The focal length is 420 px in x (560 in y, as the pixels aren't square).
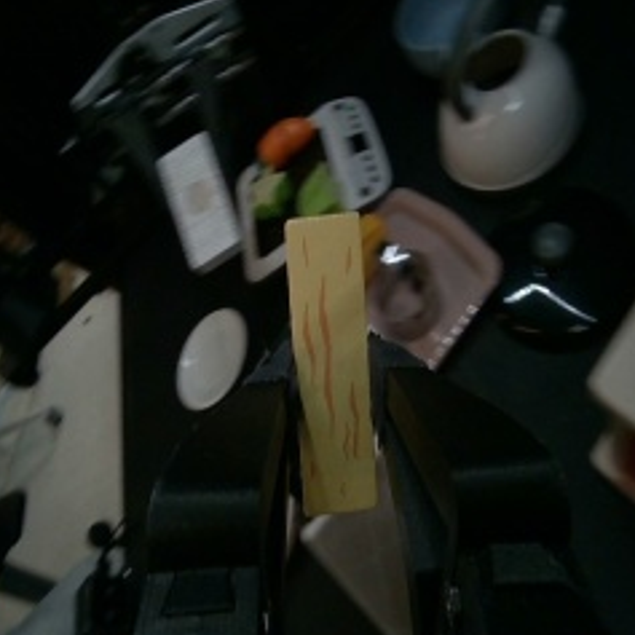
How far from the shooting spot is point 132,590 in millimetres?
449

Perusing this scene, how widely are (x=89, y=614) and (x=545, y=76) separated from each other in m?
0.55

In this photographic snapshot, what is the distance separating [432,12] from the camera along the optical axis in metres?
0.51

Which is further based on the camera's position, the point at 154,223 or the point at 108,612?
the point at 154,223

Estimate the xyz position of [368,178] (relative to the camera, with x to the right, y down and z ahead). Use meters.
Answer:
(0.055, -0.114, 0.457)

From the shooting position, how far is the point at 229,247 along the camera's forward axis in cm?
30.8

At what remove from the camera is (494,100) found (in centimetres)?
34.3

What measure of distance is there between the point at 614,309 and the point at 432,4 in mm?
357

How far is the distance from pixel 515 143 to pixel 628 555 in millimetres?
235

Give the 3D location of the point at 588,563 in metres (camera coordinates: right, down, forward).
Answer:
(0.166, 0.113, 0.259)

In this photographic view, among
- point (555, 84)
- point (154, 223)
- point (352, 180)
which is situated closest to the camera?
point (555, 84)

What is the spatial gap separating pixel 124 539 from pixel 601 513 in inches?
18.45

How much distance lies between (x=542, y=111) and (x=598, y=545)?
0.24 meters

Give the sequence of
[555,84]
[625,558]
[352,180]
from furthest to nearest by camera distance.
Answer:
1. [352,180]
2. [555,84]
3. [625,558]

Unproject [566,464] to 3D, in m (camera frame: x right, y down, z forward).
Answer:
(0.167, 0.074, 0.282)

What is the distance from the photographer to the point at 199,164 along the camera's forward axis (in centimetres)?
31.8

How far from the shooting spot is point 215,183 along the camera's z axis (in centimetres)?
31.4

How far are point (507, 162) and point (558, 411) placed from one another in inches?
6.20

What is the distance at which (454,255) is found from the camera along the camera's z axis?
0.38 m

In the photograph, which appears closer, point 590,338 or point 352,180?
point 590,338

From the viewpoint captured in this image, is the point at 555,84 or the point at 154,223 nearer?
the point at 555,84

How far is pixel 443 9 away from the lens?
0.50 metres

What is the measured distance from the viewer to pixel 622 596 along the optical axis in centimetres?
24.5
